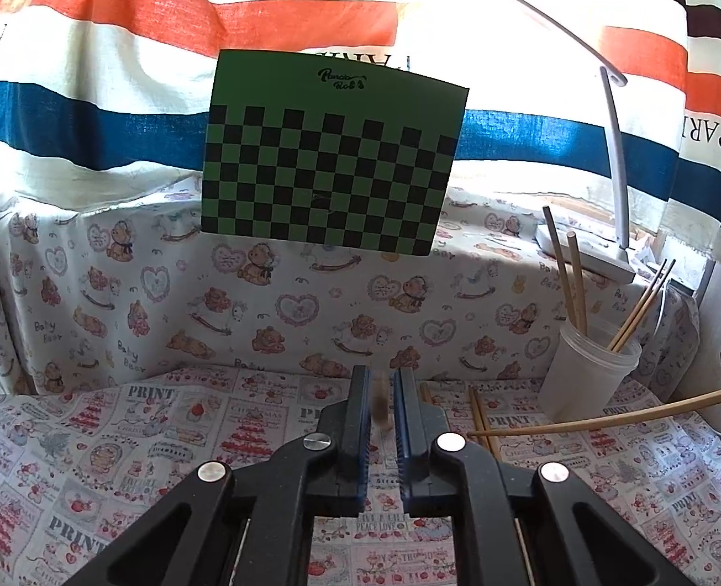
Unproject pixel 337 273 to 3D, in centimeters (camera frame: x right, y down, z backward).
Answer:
(-1.9, -1.6, -27.3)

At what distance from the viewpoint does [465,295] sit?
0.301 meters

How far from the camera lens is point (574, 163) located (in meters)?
0.349

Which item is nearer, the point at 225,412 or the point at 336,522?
the point at 336,522

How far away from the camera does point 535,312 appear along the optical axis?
1.046 feet

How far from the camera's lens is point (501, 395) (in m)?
0.337

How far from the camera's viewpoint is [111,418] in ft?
0.768

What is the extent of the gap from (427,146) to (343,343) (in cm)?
18.4

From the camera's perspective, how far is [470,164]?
36.2cm

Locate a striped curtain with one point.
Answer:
[77, 30]

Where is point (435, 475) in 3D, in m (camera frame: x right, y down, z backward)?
(0.017, 0.044, -0.071)

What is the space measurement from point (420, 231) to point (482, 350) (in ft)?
0.527

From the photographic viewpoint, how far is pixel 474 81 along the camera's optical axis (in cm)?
31.9

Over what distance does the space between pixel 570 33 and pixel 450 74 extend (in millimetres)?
158

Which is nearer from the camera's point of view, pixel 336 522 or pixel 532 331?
pixel 336 522

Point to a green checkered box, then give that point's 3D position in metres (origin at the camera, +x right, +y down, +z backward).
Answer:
[325, 168], at (-0.024, -0.082, -0.214)

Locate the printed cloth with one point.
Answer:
(104, 472)

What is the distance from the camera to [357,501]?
66mm

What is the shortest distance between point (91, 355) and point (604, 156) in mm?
645

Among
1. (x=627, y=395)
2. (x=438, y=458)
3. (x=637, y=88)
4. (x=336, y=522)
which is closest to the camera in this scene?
(x=438, y=458)
